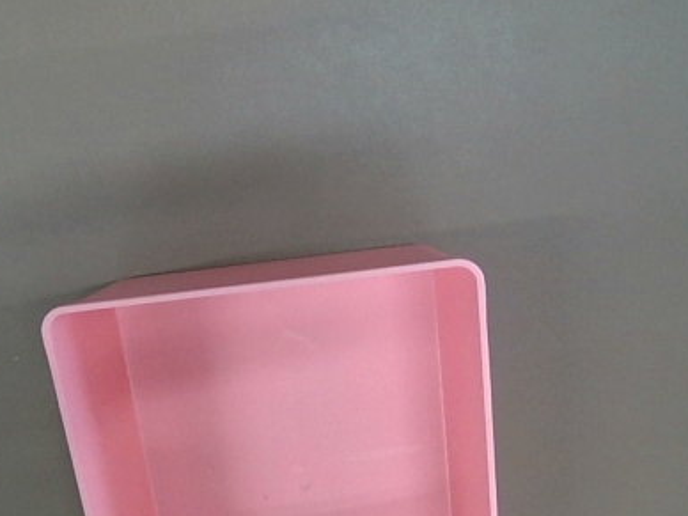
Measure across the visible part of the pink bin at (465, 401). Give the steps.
Actual size ~ 24.3 cm
Edges: (82, 503), (495, 480)
Apparent size = sqrt((495 - 82)**2 + (503 - 480)**2) = 414 px
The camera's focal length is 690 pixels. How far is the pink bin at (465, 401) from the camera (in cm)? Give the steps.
Depth = focal length * actual size / apparent size = 690 * 24.3 / 414 = 40.5 cm
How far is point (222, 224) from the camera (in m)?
0.455
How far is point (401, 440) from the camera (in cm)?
49.8
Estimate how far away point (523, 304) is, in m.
0.473
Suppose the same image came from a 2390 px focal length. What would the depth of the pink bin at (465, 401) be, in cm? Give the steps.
Depth = focal length * actual size / apparent size = 2390 * 24.3 / 414 = 140.3 cm
